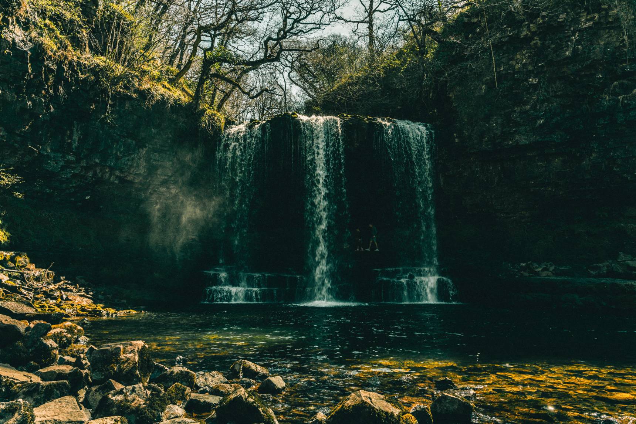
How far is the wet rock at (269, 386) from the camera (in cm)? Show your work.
Opposite edges: (257, 389), (285, 384)
Actual size ≈ 35.2 cm
Apparent size = √((285 − 257)² + (389 − 384)²) = 28 px
Focal length ≈ 360 px
Distance from the camera = focal length × actual size / apparent size = 360 × 35.2 / 28 = 452.6 cm
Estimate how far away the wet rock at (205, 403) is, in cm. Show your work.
Opposite edges: (184, 408), (222, 398)
Actual size ≈ 42.0 cm
Apparent size = √((222 − 184)² + (408 − 398)²) = 39 px
Distance from the camera = focal length × actual size / apparent size = 360 × 42.0 / 39 = 387.7 cm
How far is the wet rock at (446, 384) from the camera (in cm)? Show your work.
Opposite edges: (434, 385), (454, 383)
Actual size ≈ 24.7 cm
Apparent size = √((454 − 434)² + (385 − 383)²) = 20 px
Distance from the camera = focal length × actual size / apparent size = 360 × 24.7 / 20 = 444.6 cm
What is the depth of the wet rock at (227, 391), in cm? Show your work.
Opposite edges: (210, 388), (241, 388)
Actual size ≈ 36.4 cm
Apparent size = 241 − 210 = 31 px
Distance from the camera = focal length × actual size / apparent size = 360 × 36.4 / 31 = 422.7 cm
